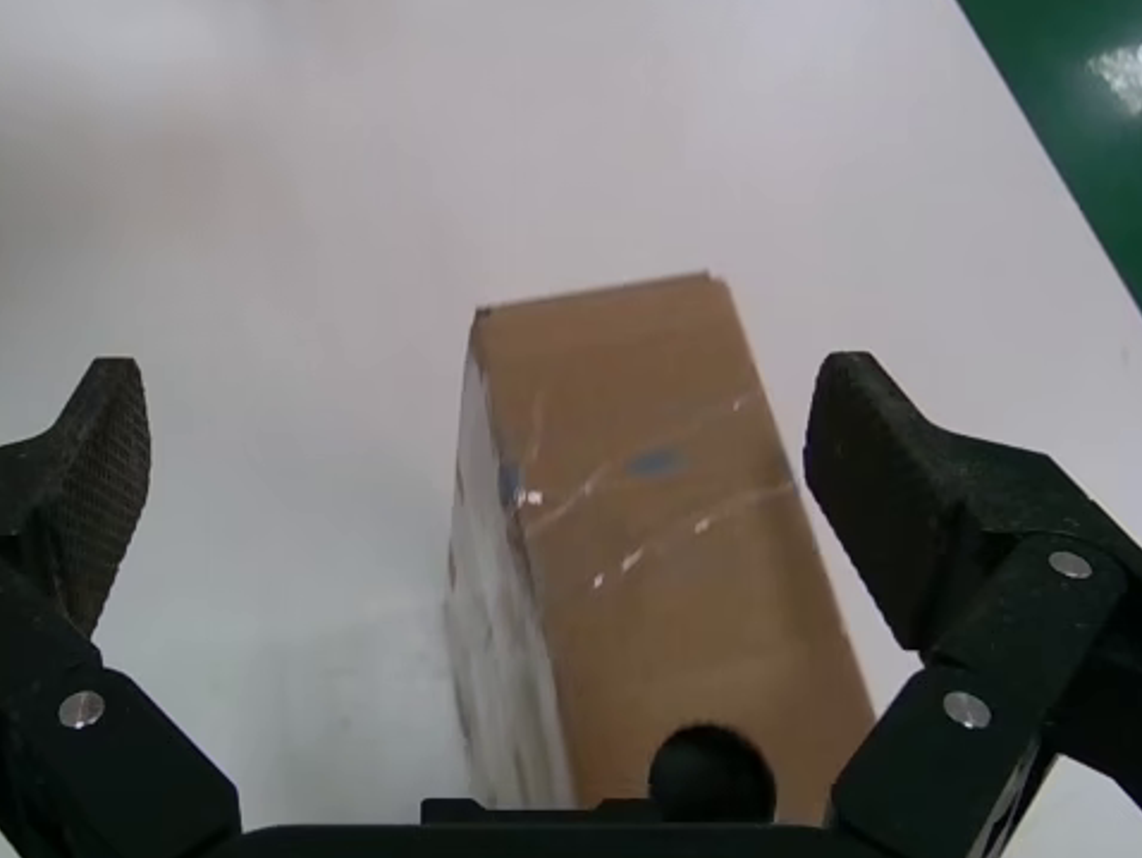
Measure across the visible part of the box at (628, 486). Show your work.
Real size ~ 7.6 cm
Edge pixels: (597, 293), (669, 734)
Size in pixels = sqrt((669 - 597)**2 + (734 - 293)**2) = 447 px
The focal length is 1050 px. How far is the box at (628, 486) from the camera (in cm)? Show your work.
Depth = focal length * real size / size in pixels = 1050 * 7.6 / 447 = 17.9 cm
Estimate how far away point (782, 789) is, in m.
0.153
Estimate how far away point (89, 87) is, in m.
0.508
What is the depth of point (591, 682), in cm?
16.1
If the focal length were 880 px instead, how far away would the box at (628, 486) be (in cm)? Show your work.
Depth = focal length * real size / size in pixels = 880 * 7.6 / 447 = 15.0 cm
